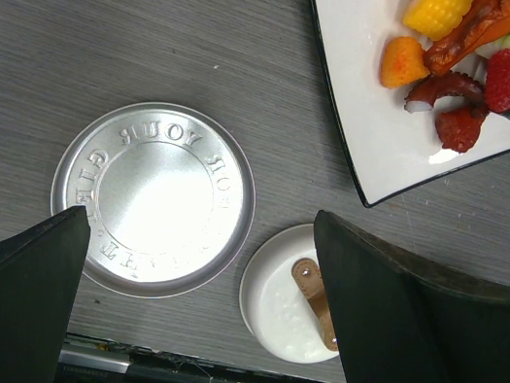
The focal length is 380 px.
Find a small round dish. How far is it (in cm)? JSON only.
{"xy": [161, 178], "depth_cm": 26.9}
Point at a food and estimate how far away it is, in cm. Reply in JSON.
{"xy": [440, 5], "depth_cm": 23.8}
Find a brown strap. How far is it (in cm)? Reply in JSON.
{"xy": [306, 272], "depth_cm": 27.3}
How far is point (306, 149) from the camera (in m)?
0.283
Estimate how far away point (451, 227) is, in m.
0.316
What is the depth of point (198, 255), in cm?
28.3
